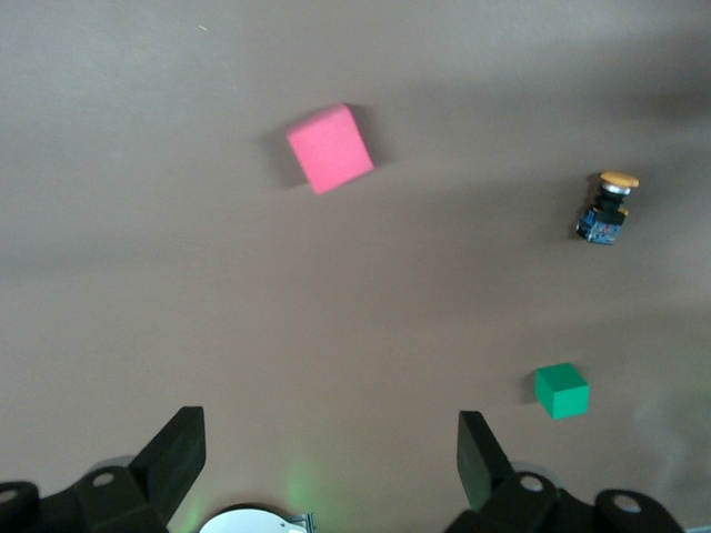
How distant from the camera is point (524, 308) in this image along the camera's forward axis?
558 millimetres

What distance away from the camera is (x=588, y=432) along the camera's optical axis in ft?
2.212

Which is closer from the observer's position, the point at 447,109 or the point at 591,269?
the point at 447,109

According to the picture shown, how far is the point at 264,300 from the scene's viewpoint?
0.508 metres

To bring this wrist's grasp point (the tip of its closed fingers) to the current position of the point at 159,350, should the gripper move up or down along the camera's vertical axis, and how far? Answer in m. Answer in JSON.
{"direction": "down", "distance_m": 0.034}

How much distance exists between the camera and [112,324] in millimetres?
497

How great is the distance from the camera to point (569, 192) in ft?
1.633

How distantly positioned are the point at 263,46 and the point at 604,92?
0.356 meters

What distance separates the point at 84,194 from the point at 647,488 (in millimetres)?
964

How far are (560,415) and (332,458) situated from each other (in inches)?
12.80

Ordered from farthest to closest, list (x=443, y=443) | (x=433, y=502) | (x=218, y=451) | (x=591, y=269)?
(x=433, y=502) > (x=443, y=443) > (x=218, y=451) > (x=591, y=269)

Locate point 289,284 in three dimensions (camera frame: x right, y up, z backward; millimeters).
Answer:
(-81, -16, -504)

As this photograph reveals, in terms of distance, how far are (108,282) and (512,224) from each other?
1.527ft

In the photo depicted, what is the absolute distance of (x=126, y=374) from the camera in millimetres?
528

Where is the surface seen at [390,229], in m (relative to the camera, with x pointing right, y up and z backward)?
(0.036, 0.048, -0.490)

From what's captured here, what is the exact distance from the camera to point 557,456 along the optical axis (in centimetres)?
68.9

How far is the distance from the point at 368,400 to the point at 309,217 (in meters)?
0.274

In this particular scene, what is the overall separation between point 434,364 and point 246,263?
28.2cm

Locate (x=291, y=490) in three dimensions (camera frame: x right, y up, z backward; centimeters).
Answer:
(-10.2, -33.2, -64.8)

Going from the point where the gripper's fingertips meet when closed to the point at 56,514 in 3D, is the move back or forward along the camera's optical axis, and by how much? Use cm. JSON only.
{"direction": "back", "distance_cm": 6.5}

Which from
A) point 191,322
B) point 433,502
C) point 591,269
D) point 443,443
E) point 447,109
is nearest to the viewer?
point 447,109

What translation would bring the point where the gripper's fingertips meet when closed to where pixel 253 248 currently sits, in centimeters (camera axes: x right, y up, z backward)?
(-10.7, 8.8, -31.6)

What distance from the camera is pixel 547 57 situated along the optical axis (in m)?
0.432

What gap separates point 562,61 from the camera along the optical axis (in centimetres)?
43.6

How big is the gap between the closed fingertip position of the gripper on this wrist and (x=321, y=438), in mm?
481

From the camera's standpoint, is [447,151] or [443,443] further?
[443,443]

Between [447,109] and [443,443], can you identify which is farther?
[443,443]
